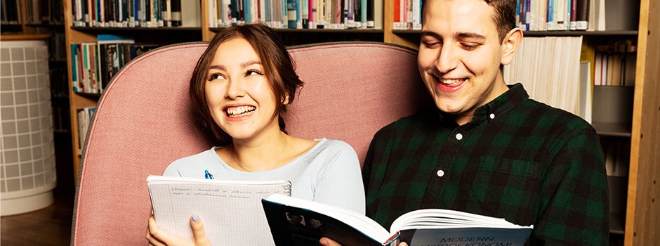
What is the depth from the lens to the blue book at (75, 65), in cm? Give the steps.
Opposite edges: (74, 43), (74, 91)
Actual size parallel to the image plane ≈ 25.5 cm
Size in the image = 91 - 43 = 48 px
Focal length ≈ 670 px
Distance from the camera = focal length × actual size / size in the image = 670 × 25.5 / 48 = 355.9 cm
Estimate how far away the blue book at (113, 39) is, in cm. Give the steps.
Opposite edges: (96, 39), (133, 39)
Actual size parallel to the image plane ≈ 19.4 cm
Size in the image = 133 - 96 = 37 px
Distance from the camera = focal length × actual size / size in the image = 670 × 19.4 / 37 = 351.3 cm
